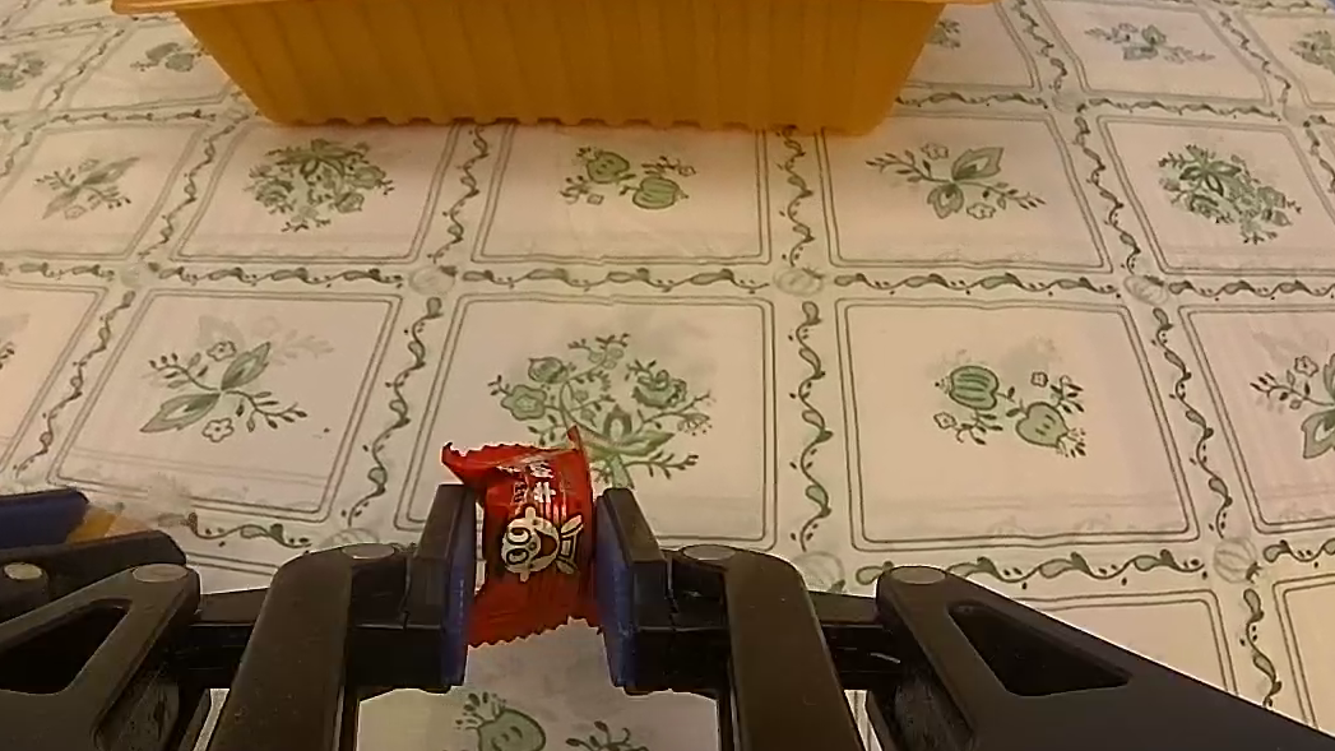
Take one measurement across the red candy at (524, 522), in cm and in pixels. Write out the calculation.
Actual size ≈ 2.9 cm
Edge pixels: (514, 445), (540, 632)
Size in the image = √((540 - 514)² + (632 - 445)²) = 189 px
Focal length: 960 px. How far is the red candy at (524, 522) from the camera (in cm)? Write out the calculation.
Depth = focal length × actual size / size in the image = 960 × 2.9 / 189 = 14.7 cm
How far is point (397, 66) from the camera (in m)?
0.297
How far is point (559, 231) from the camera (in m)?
0.276
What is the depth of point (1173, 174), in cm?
26.0
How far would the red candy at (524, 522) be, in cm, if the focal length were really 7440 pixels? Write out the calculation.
Depth = focal length × actual size / size in the image = 7440 × 2.9 / 189 = 114.2 cm
